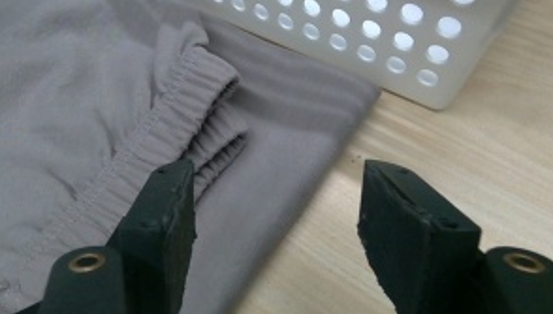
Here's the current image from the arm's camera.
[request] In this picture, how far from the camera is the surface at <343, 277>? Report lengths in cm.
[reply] ~17.1 centimeters
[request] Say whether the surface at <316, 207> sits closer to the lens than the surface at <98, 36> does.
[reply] Yes
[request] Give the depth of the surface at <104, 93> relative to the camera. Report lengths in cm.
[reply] ~20.3 centimeters
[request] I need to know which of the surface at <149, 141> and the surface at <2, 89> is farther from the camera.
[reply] The surface at <2, 89>
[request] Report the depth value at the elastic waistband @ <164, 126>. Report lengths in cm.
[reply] ~17.9 centimeters
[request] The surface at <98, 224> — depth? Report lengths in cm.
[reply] ~15.9 centimeters
